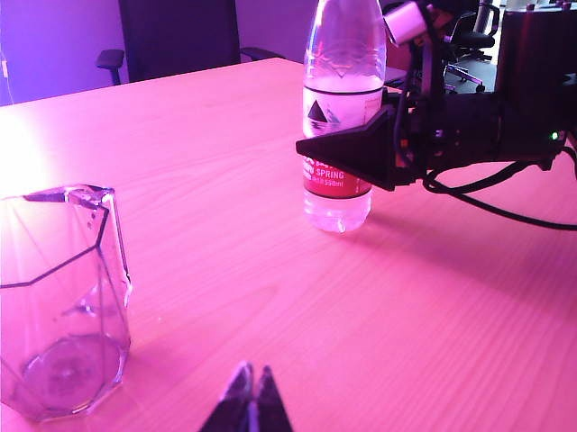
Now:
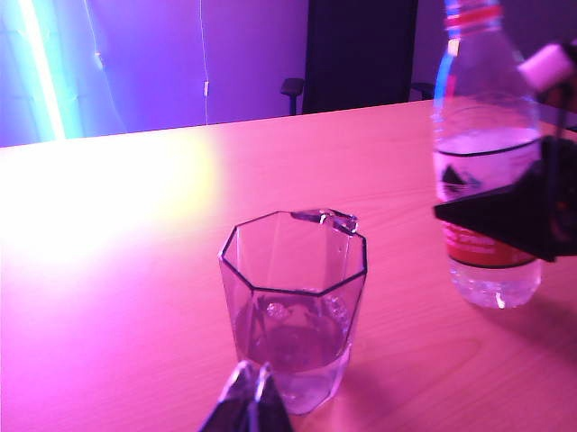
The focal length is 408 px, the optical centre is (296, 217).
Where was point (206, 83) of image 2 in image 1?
[4, 62]
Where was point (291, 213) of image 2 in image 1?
[25, 197]
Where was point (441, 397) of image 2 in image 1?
[234, 350]
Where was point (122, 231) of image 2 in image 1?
out of view
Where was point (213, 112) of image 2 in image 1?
[17, 91]
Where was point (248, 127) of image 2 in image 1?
[37, 106]
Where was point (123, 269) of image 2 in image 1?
out of view
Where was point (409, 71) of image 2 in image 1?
[235, 36]
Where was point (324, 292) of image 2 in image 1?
[37, 277]
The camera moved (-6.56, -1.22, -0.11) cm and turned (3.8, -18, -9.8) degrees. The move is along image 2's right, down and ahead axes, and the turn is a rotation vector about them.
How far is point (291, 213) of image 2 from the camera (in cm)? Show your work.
Same point in image 1: (25, 197)
Lens distortion: small
With the camera's turn undone = (25, 197) rotated by (-3.8, 18, 9.8) degrees = (186, 196)
Shift in x = 186 - 291 = -105 px
Pixels from centre = 186 - 296 = -110 px
Depth = (focal length * move right - pixels from centre * move ahead) / shift = (408 * (-6.56) - (-110) * (-0.11)) / (-105) = (-2676.48 - 12.1) / (-105) = -2688.58 / (-105) = 25.6 cm
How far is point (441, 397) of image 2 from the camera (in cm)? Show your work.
Same point in image 1: (234, 350)
Lens distortion: small
With the camera's turn undone = (234, 350) rotated by (-3.8, 18, 9.8) degrees = (338, 378)
Shift in x = 338 - 441 = -103 px
Pixels from centre = 338 - 296 = 42 px
Depth = (focal length * move right - pixels from centre * move ahead) / shift = (408 * (-6.56) - 42 * (-0.11)) / (-103) = (-2676.48 - (-4.62)) / (-103) = -2671.86 / (-103) = 25.9 cm
